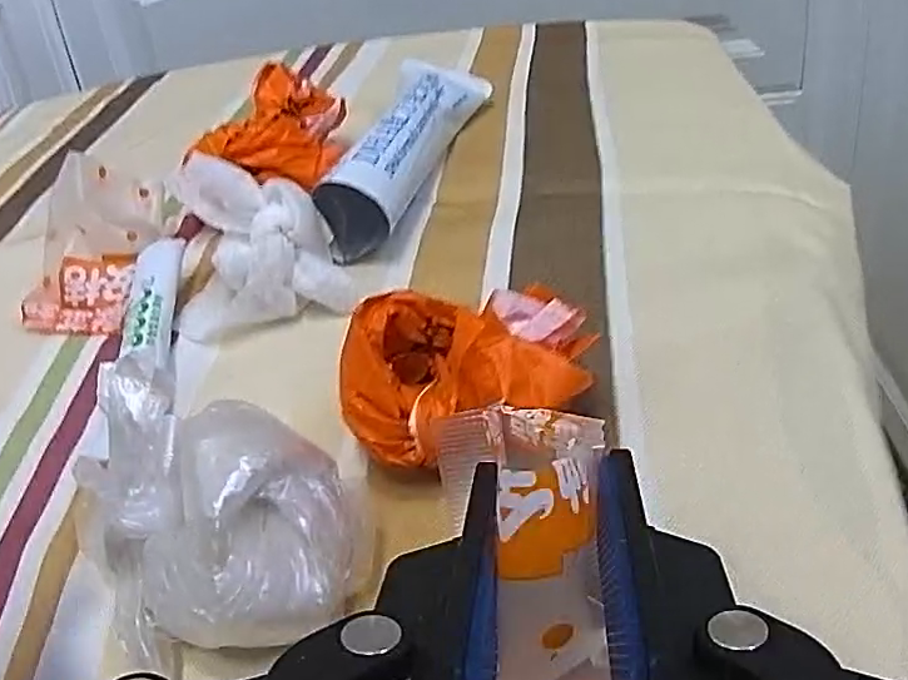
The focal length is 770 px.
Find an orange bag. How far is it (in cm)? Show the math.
Pixel: (417, 361)
Edge pixels: (339, 381), (587, 372)
Apparent span = sqrt((587 - 339)^2 + (381 - 372)^2) = 248 px
Real span ≈ 5.5 cm
Distance from the camera = focal length * real span / apparent span = 770 * 5.5 / 248 = 17.1 cm
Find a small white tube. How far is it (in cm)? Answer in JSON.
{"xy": [368, 192], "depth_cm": 23.4}
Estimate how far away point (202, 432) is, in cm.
14.6
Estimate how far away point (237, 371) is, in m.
0.213
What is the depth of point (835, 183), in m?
0.283
